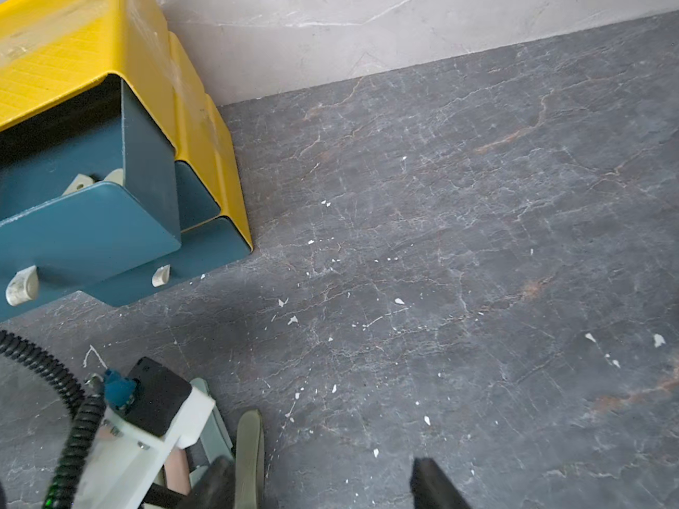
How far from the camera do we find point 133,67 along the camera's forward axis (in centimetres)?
25.2

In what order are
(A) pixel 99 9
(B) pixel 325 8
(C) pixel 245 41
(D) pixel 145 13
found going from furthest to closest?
(C) pixel 245 41 > (B) pixel 325 8 > (D) pixel 145 13 > (A) pixel 99 9

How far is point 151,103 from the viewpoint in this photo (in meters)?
0.265

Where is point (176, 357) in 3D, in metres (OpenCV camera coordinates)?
(-0.179, 0.106, 0.373)

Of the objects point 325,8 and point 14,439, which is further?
point 325,8

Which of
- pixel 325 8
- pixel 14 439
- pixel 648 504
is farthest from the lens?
pixel 325 8

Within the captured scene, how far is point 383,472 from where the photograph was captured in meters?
0.286

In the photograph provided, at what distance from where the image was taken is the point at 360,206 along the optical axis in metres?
0.420

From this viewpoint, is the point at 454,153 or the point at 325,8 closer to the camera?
the point at 454,153

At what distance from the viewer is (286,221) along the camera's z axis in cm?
43.2

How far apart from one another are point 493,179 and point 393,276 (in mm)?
154

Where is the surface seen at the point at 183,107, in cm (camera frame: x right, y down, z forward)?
(-14.7, -12.7, 32.9)

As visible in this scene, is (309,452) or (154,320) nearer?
(309,452)

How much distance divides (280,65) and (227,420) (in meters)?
0.461

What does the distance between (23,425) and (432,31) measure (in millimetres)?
669

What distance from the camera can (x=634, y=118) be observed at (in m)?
0.404

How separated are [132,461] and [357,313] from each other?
0.224 meters

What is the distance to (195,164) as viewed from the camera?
1.017ft

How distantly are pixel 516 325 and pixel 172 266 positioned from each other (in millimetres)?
362

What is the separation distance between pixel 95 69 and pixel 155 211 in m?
0.101

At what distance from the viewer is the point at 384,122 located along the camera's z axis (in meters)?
0.478

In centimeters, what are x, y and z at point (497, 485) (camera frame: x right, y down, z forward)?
(12.2, 16.7, 26.8)

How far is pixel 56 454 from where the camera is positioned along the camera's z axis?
13.62 inches
